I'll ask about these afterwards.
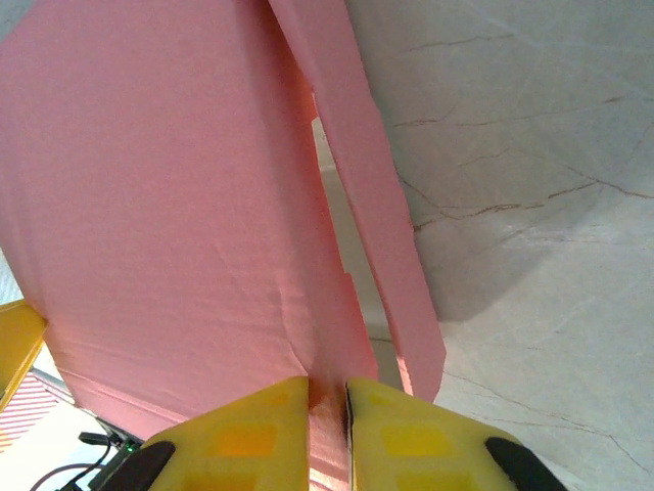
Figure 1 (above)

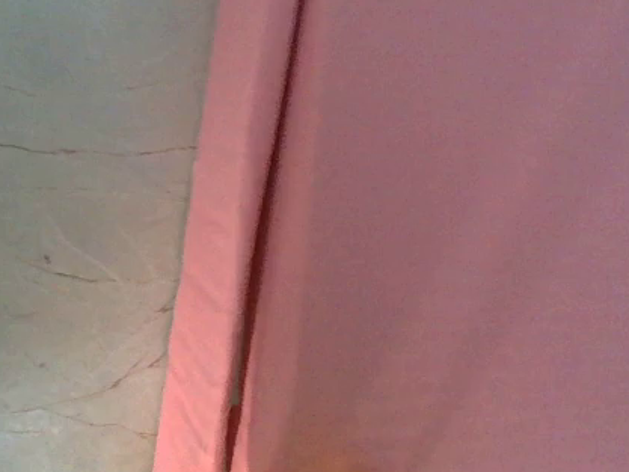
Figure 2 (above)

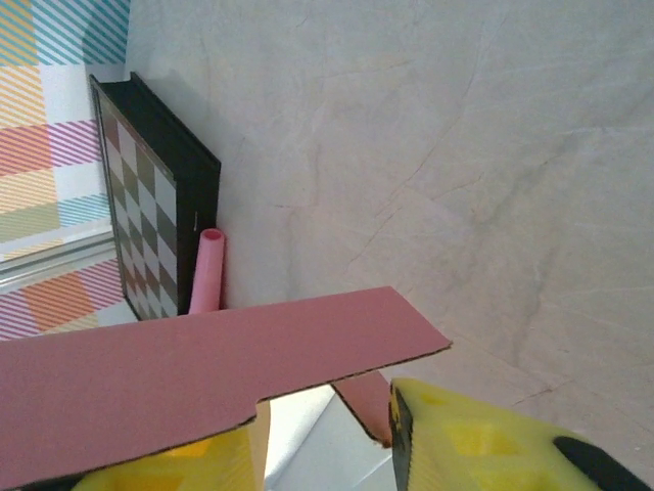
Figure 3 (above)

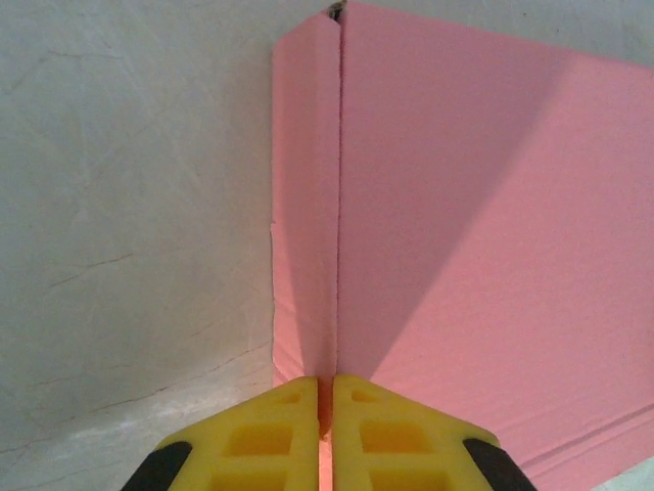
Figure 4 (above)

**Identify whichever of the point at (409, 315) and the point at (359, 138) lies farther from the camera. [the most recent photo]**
the point at (409, 315)

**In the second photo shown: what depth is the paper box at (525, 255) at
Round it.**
about 15 cm

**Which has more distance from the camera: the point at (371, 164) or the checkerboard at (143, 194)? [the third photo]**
the checkerboard at (143, 194)

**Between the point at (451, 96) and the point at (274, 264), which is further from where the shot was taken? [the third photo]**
the point at (274, 264)

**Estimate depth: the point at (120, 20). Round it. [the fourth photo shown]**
about 8 cm

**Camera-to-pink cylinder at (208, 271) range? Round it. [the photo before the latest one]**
about 39 cm

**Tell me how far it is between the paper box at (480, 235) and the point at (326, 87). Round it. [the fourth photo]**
about 7 cm

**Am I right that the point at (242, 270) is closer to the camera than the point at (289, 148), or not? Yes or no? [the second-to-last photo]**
no

